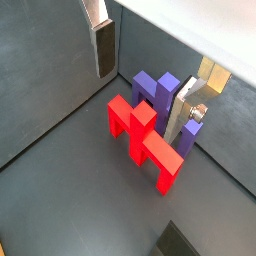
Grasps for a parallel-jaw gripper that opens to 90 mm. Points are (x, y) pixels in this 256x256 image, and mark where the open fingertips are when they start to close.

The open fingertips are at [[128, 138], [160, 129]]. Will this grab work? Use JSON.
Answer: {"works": true}

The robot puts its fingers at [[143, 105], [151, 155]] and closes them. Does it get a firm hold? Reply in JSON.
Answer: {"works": true}

